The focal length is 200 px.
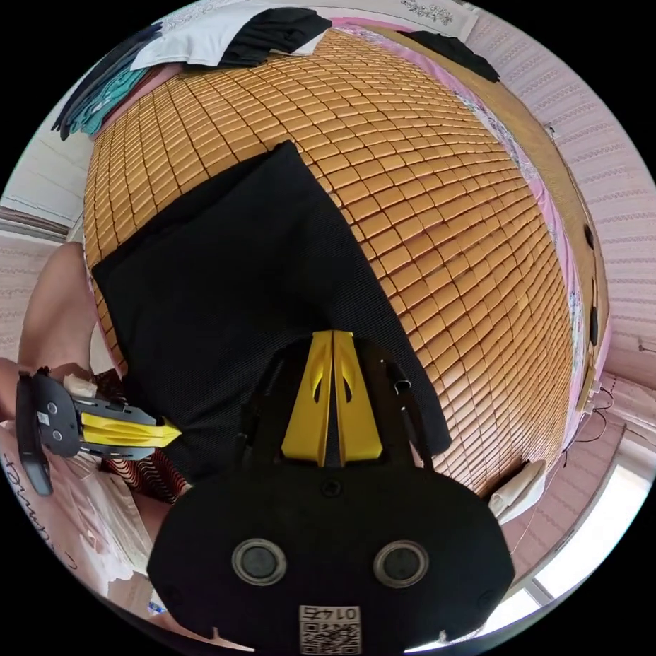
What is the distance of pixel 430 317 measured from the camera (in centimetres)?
21.4

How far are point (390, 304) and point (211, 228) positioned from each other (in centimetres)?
21.1

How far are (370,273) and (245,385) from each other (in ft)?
0.573

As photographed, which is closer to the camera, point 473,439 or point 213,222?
point 213,222

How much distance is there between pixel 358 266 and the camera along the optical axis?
0.646 feet

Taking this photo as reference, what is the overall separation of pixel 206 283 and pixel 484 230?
0.378 metres

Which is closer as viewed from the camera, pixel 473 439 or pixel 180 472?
pixel 180 472

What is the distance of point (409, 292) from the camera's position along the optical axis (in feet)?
0.688

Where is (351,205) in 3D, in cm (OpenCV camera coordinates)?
(2.6, -13.9, 19.9)

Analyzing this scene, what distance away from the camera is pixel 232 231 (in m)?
0.179

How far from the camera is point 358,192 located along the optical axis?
0.199 meters

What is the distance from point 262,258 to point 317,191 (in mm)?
95

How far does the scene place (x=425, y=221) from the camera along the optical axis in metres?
0.209

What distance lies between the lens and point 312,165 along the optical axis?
19.3cm

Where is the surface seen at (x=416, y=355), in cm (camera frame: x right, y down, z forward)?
(9.9, 3.1, 20.6)

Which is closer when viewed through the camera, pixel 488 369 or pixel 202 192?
pixel 202 192

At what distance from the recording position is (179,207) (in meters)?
0.170

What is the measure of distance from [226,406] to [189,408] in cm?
4.9

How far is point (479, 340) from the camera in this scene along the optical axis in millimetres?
223

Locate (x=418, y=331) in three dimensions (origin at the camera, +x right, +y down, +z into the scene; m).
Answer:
(0.103, 0.004, 0.212)

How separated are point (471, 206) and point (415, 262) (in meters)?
0.156
